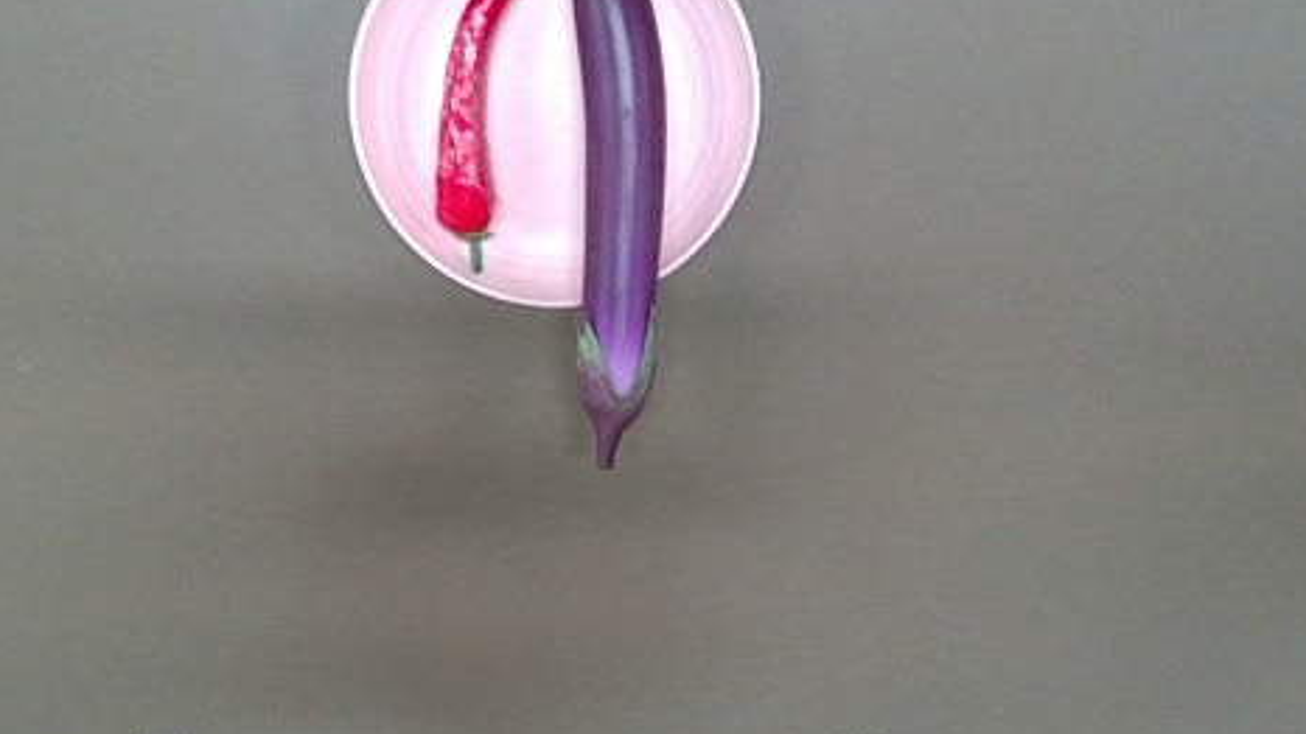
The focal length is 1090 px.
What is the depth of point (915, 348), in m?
0.58
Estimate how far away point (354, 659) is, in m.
0.62
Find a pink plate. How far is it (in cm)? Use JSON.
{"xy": [413, 15], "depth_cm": 52.1}
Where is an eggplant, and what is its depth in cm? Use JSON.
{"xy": [612, 1], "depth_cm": 49.3}
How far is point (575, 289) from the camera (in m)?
0.55
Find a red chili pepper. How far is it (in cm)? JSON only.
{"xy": [461, 175], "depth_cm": 53.1}
